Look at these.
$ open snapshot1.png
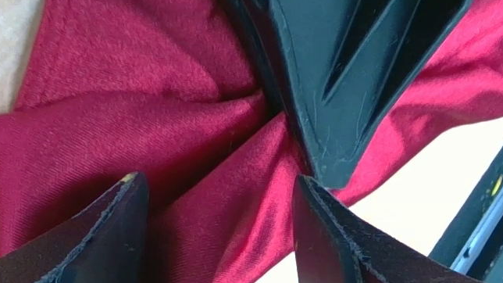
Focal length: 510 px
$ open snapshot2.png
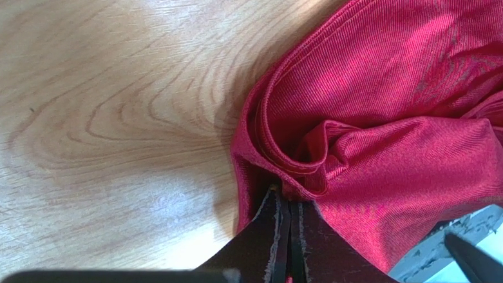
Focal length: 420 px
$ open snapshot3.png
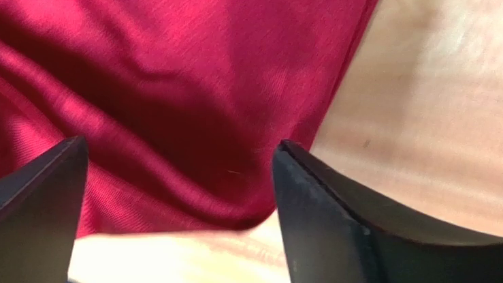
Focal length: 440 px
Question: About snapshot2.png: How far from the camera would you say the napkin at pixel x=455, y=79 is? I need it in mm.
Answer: 159 mm

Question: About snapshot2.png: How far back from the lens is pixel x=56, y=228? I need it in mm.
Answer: 109 mm

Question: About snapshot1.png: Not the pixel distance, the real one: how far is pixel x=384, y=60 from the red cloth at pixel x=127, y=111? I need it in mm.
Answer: 82 mm

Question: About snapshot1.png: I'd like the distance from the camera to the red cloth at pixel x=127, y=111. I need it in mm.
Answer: 157 mm

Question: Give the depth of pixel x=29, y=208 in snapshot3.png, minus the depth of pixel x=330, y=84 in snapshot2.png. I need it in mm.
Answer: -32 mm

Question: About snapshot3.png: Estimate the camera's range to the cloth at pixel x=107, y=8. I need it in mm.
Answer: 157 mm

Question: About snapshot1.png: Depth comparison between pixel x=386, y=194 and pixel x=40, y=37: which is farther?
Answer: pixel x=386, y=194

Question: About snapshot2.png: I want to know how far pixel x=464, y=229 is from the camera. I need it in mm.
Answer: 382 mm

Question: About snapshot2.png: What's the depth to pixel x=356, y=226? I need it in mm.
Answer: 152 mm

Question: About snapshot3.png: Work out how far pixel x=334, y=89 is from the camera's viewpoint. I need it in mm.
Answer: 155 mm

